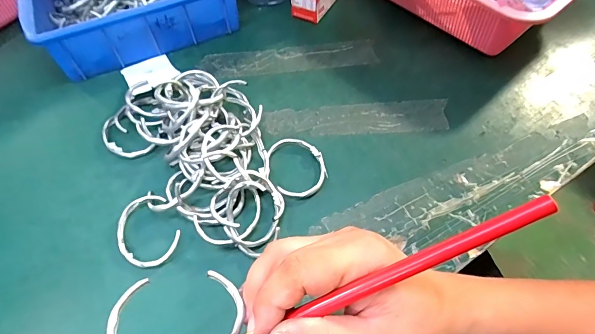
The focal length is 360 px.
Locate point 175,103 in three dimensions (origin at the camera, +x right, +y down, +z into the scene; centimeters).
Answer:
(-12.6, -6.5, 37.5)

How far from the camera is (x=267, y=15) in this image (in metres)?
0.505

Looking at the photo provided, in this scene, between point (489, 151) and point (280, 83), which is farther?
point (280, 83)

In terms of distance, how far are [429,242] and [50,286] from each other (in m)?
0.335

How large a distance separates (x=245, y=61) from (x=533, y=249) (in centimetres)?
102.6

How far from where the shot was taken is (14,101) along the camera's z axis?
1.427 feet

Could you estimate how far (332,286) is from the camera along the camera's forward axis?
172 millimetres

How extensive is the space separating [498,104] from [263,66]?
27.5 cm

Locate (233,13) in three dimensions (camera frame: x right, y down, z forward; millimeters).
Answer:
(-81, -196, 463)

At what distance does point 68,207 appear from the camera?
35.0cm

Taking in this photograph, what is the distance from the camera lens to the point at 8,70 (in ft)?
1.525

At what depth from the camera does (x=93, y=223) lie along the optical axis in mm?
340

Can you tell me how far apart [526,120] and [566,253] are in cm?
90.3

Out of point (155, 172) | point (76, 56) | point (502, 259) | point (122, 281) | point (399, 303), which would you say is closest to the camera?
point (399, 303)

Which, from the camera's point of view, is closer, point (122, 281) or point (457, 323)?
point (457, 323)

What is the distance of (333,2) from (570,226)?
1052mm

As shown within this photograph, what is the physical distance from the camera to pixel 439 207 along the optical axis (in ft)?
1.131

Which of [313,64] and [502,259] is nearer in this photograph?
[313,64]

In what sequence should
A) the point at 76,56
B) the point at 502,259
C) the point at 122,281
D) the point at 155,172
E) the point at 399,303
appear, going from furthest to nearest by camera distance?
the point at 502,259, the point at 76,56, the point at 155,172, the point at 122,281, the point at 399,303

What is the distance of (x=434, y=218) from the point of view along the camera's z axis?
33.8 centimetres

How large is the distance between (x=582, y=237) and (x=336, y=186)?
1100 mm

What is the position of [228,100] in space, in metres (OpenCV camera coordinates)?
(-0.076, -0.073, 0.400)

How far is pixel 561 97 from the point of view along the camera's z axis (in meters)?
0.406
